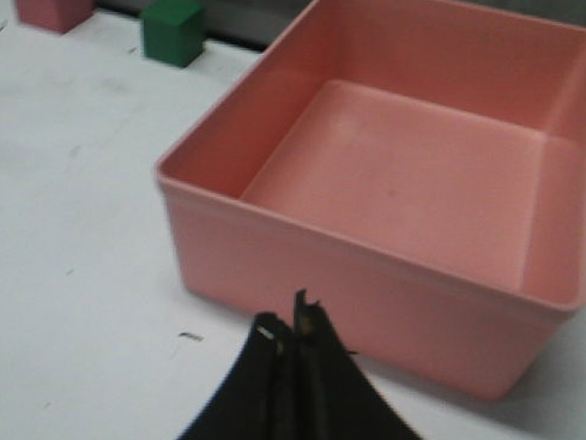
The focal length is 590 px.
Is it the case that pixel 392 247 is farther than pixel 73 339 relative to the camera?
Yes

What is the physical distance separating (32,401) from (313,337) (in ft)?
0.966

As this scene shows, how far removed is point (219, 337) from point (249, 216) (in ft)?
0.323

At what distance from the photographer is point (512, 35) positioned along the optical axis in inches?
19.89

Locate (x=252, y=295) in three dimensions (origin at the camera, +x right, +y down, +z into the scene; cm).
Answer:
(-2.6, 4.7, 37.2)

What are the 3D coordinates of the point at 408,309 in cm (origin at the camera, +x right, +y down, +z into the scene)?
(6.2, 4.8, 32.2)

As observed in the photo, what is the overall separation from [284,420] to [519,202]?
442 mm

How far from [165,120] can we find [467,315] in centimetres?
34.4

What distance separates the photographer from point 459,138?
0.541m

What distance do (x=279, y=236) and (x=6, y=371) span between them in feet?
0.598

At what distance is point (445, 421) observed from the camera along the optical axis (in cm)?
34.5

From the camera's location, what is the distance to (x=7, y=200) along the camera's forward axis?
453mm

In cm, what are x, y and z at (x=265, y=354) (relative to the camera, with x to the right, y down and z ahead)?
(-0.4, 2.1, 9.4)

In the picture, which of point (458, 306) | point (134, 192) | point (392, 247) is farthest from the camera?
point (134, 192)

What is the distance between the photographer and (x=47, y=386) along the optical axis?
34.6 centimetres

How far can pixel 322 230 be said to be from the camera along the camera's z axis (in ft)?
1.008

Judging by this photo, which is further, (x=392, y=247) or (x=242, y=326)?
(x=392, y=247)

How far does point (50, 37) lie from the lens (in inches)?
24.93

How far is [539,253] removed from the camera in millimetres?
401

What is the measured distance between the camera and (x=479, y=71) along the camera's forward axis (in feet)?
1.758

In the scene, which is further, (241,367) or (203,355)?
(203,355)

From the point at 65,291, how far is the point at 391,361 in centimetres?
21.7

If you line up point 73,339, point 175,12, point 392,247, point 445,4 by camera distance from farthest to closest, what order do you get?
point 175,12
point 445,4
point 392,247
point 73,339
